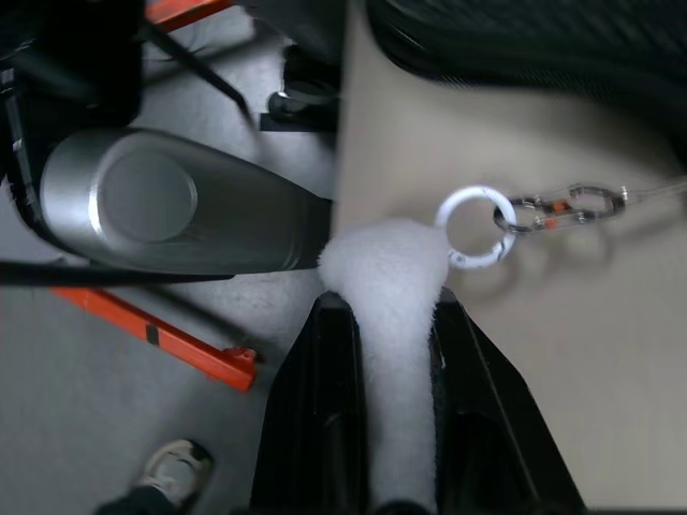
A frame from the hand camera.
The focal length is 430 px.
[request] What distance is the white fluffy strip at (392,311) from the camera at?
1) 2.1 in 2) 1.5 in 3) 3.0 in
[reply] 3)
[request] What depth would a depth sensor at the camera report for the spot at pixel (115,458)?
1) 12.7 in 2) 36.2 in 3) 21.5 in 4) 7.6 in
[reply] 2)
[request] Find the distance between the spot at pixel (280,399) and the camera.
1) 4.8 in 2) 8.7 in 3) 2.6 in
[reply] 3)
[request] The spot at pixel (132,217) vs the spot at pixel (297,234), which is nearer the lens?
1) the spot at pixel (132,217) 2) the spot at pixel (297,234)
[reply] 1)
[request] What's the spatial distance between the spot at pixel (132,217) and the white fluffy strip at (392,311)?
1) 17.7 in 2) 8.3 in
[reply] 2)
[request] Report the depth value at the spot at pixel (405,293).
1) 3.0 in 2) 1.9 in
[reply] 1)
